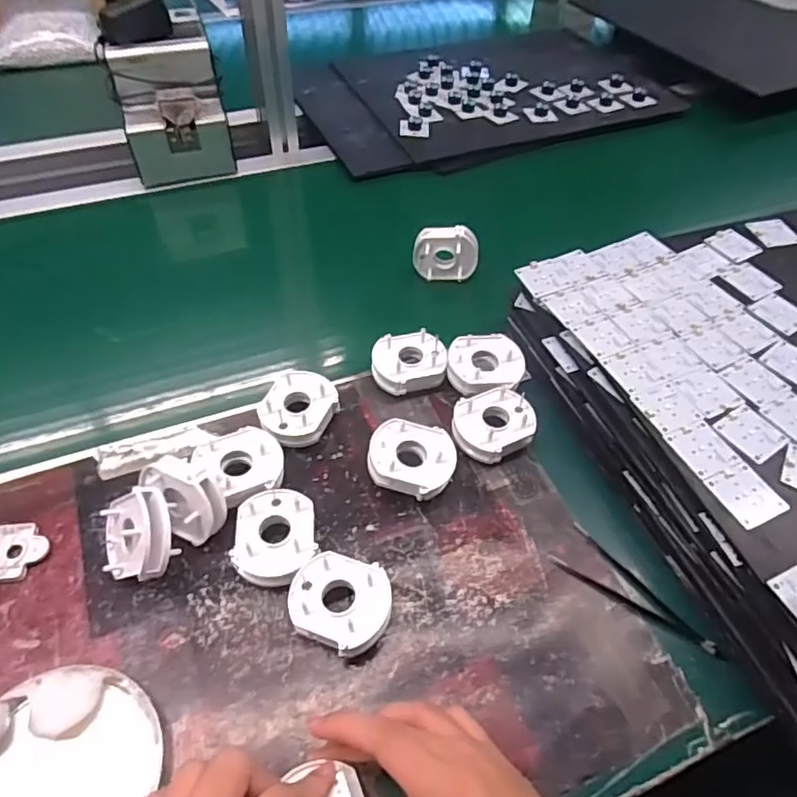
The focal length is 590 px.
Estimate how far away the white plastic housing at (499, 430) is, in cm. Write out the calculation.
Endpoints: (451, 425), (537, 425)
True size ≈ 7.7 cm
Size in pixels = 537 - 451 = 86 px
Depth = focal length × true size / size in pixels = 590 × 7.7 / 86 = 52.8 cm
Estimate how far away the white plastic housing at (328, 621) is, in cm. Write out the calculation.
Endpoints: (339, 553), (339, 656)
True size ≈ 7.4 cm
Size in pixels = 656 - 553 = 103 px
Depth = focal length × true size / size in pixels = 590 × 7.4 / 103 = 42.4 cm
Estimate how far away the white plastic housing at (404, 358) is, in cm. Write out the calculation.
Endpoints: (371, 362), (447, 362)
True size ≈ 7.3 cm
Size in pixels = 447 - 371 = 76 px
Depth = focal length × true size / size in pixels = 590 × 7.3 / 76 = 56.7 cm
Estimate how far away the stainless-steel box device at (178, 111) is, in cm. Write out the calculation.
Endpoints: (154, 42), (189, 181)
True size ≈ 18.4 cm
Size in pixels = √((189 - 154)² + (181 - 42)²) = 143 px
Depth = focal length × true size / size in pixels = 590 × 18.4 / 143 = 75.9 cm
